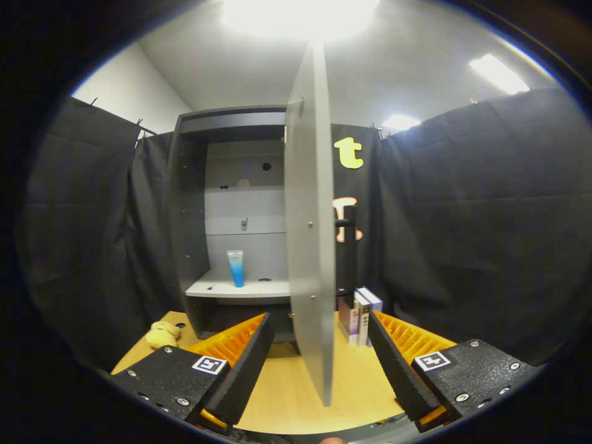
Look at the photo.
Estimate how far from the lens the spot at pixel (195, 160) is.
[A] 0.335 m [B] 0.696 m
[B]
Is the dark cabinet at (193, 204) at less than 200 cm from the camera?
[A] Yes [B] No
[A]
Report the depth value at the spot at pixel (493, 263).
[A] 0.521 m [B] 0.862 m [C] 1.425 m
[A]
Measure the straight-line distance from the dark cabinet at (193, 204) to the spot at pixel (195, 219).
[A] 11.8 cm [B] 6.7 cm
[B]
